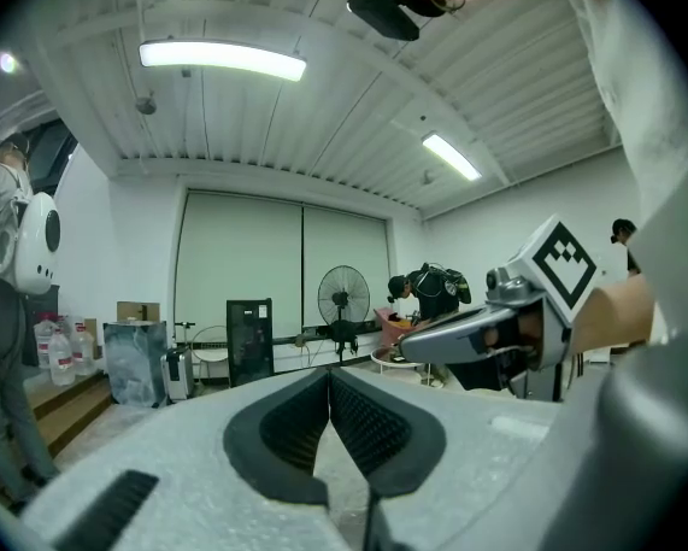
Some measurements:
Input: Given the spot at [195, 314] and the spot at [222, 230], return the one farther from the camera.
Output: The spot at [222, 230]
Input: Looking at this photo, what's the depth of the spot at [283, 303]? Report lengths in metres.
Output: 2.56 m
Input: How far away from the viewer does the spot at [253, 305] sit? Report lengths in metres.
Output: 1.44 m
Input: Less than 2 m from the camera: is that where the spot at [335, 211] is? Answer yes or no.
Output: No
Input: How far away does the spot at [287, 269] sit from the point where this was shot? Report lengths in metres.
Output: 2.64 m
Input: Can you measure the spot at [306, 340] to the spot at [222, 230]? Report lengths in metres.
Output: 2.04 m
